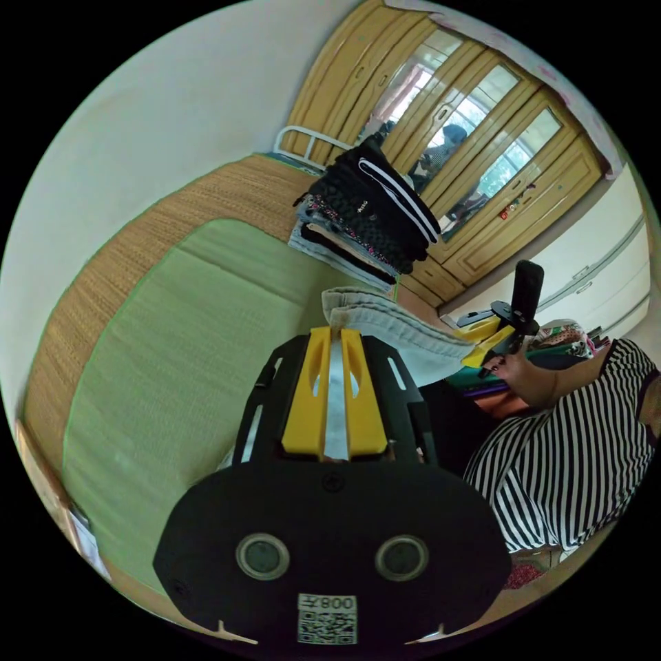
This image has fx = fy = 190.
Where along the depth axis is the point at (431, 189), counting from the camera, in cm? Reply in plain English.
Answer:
From the lens, the point at (431, 189) is about 117.1 cm away.
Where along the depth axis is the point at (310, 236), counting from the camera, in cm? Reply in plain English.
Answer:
From the lens, the point at (310, 236) is about 66.4 cm away.
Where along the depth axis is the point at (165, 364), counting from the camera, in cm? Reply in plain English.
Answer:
From the lens, the point at (165, 364) is about 38.6 cm away.
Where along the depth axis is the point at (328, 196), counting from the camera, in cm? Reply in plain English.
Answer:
From the lens, the point at (328, 196) is about 54.1 cm away.
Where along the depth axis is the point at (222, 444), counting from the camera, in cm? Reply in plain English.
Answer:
From the lens, the point at (222, 444) is about 38.0 cm away.
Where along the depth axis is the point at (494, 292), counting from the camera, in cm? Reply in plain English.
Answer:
From the lens, the point at (494, 292) is about 158.0 cm away.
